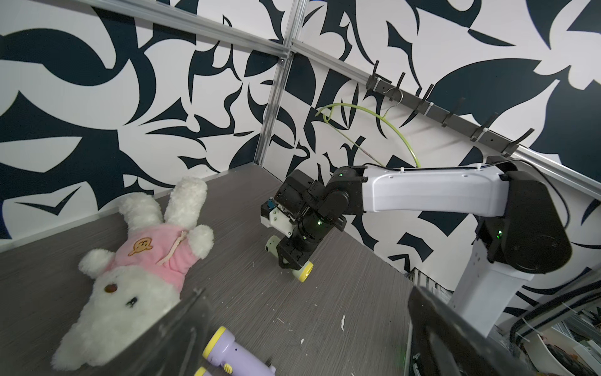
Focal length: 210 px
What's the depth to point (155, 154), in centimetres?
Answer:
roughly 55.3 cm
Quick one: point (489, 152) nearer the lens than point (403, 284)? Reply YES or NO.
Answer:
YES
How far is point (455, 76) from me, looking through this camera, in centimetres?
Answer:
roughly 55.4 cm
how much further is point (309, 38) than point (412, 19) from the cam
Measure in centimetres.
Answer:
roughly 14.8 cm
In the actual world, point (455, 76) is how far from point (489, 152), in centimetres?
Answer:
roughly 20.9 cm
Please report the distance between the lens and point (271, 113). Measure in centimetres.
Answer:
roughly 84.1 cm
How distant is point (403, 284) from point (155, 154), in centimetres?
Answer:
roughly 80.6 cm
Point (271, 113) to point (309, 38), how far, in centimetres?
Answer:
roughly 27.9 cm
